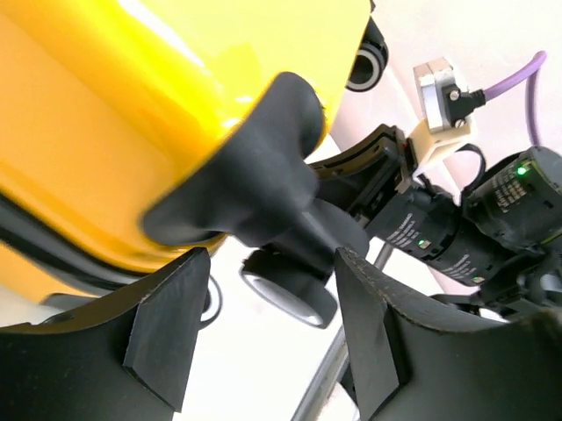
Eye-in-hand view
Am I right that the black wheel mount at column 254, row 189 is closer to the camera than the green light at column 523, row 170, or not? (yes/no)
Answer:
yes
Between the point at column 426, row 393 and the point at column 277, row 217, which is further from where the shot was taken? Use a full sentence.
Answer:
Of the point at column 277, row 217 and the point at column 426, row 393, the more remote from the camera is the point at column 277, row 217.
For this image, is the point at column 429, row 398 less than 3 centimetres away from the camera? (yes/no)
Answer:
no
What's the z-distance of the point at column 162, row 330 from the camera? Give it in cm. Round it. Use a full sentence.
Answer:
The point at column 162, row 330 appears at a camera distance of 10 centimetres.
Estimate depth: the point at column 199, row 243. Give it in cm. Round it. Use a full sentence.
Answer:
The camera sees the point at column 199, row 243 at a depth of 15 centimetres.
